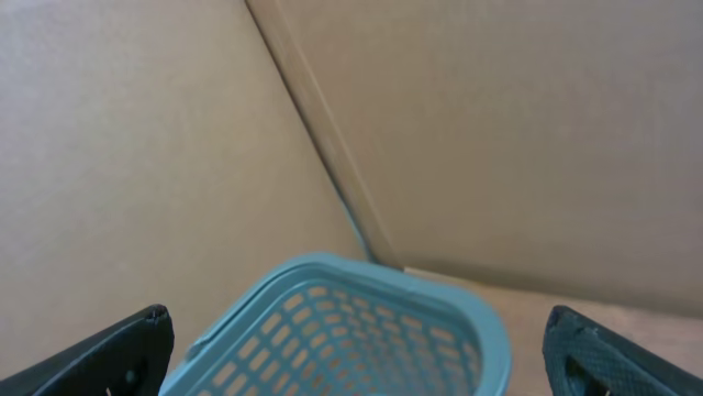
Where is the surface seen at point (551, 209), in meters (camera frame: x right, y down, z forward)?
(0.283, 0.015, 0.505)

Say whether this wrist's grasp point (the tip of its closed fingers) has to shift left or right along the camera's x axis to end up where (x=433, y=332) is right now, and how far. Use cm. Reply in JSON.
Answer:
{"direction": "right", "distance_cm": 7.7}

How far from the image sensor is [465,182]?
0.567m

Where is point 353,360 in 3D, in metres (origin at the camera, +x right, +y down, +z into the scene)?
(0.001, 0.224, 0.496)

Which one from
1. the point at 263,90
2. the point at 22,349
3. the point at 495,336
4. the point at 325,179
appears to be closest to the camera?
the point at 495,336

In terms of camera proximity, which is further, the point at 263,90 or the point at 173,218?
the point at 263,90

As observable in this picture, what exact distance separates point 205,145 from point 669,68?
0.595m

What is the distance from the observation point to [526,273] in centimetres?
60.7

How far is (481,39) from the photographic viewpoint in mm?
420

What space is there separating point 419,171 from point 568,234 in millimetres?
244

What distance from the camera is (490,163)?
518 mm

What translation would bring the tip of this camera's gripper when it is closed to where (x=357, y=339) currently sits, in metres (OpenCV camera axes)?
(0.007, 0.152, 0.376)

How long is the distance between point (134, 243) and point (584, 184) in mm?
615

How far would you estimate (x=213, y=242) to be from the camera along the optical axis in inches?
23.31

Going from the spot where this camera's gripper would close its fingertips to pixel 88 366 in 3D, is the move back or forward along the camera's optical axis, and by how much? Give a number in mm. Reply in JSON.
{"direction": "back", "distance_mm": 31}

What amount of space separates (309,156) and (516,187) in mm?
410

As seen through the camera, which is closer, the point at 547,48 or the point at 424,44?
the point at 547,48

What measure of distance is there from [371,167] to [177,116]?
13.44 inches

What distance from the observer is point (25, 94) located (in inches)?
16.31

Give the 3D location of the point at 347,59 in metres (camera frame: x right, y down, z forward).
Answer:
(-0.008, -0.216, 0.555)

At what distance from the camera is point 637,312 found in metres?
0.496

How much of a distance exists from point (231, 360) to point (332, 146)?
1.433ft

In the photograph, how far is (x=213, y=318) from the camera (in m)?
0.595

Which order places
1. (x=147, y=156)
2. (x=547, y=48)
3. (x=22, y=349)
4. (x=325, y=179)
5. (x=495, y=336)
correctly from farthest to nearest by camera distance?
(x=325, y=179) → (x=147, y=156) → (x=22, y=349) → (x=547, y=48) → (x=495, y=336)

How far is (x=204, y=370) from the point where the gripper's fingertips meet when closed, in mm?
346

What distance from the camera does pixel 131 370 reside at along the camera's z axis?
7.5 centimetres

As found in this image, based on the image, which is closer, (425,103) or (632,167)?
(632,167)
